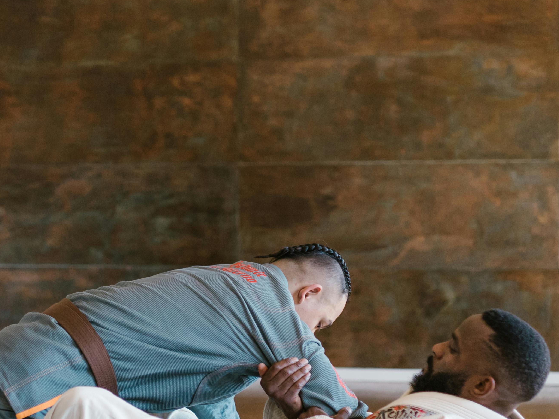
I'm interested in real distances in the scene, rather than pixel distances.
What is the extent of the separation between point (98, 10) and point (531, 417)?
3773mm

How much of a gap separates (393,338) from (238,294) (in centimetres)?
441

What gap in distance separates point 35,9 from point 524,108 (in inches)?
129

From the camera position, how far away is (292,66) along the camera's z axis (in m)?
6.66

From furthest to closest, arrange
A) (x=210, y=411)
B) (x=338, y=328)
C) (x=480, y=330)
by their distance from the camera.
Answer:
1. (x=338, y=328)
2. (x=210, y=411)
3. (x=480, y=330)

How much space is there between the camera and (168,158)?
667 centimetres

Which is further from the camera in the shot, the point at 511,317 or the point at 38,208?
the point at 38,208

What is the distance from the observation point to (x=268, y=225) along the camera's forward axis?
6.61 metres

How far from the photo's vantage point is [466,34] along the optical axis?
6587 mm

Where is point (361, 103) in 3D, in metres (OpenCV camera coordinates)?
(0.51, -0.68, 6.61)

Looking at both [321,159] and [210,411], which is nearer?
[210,411]

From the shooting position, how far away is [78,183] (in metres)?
6.71

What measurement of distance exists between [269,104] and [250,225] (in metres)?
0.80

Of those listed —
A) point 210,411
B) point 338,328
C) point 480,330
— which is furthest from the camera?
point 338,328

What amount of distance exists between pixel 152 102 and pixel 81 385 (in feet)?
15.8

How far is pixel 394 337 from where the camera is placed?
6.54m

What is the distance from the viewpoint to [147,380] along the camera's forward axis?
7.27ft

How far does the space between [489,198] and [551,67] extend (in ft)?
2.94

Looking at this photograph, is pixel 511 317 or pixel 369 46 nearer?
pixel 511 317

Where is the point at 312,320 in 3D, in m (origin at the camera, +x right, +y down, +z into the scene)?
(0.08, 0.27, 2.50)

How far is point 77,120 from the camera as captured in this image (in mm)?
6729

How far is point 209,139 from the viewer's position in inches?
262

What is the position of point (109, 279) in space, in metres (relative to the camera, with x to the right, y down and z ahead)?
(-1.15, 0.47, 6.67)
